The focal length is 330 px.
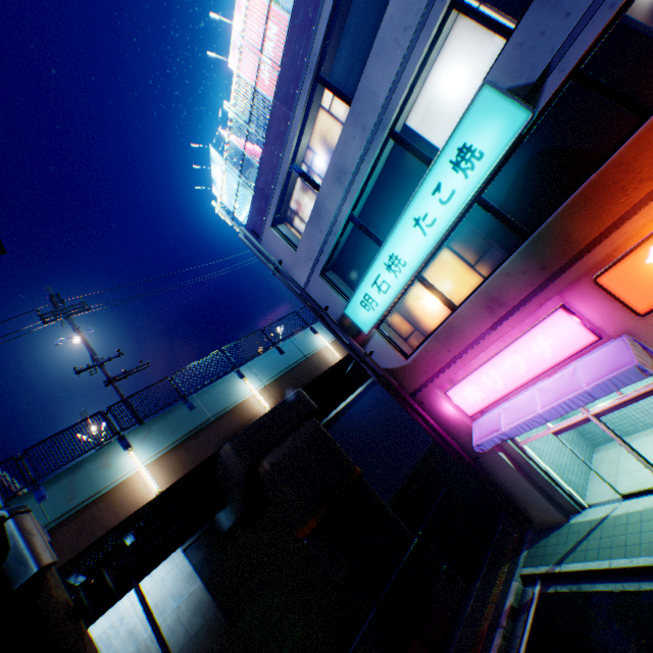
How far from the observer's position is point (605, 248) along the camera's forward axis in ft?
22.4

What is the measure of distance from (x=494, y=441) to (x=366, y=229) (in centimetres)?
786

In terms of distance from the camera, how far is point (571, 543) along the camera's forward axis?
30.1ft

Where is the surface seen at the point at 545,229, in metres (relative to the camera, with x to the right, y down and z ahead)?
(4.94, -2.20, 7.37)

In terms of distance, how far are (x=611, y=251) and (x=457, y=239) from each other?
3448 mm

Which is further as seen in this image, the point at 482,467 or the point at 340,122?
the point at 482,467

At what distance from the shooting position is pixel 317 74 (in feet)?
31.5

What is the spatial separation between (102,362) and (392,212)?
13132 mm

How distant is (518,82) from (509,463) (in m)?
10.3

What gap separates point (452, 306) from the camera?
31.9 ft

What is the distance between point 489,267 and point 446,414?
5.23 meters

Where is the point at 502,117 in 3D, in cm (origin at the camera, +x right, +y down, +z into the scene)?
(378, -448, 701)

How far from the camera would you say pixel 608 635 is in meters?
6.88

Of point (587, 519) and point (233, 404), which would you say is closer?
point (587, 519)

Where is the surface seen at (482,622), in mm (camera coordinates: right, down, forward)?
(4471, 8518, 9383)

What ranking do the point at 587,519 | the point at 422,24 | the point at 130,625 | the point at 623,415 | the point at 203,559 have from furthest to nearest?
1. the point at 203,559
2. the point at 130,625
3. the point at 623,415
4. the point at 587,519
5. the point at 422,24

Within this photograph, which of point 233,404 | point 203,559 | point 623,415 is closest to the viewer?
point 623,415

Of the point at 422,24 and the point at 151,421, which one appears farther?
the point at 151,421

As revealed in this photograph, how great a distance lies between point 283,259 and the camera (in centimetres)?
1378

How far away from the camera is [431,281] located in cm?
1041

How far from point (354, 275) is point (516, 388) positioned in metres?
6.51

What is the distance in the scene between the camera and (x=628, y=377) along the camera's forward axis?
6.97 meters

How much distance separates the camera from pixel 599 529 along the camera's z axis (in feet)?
29.1
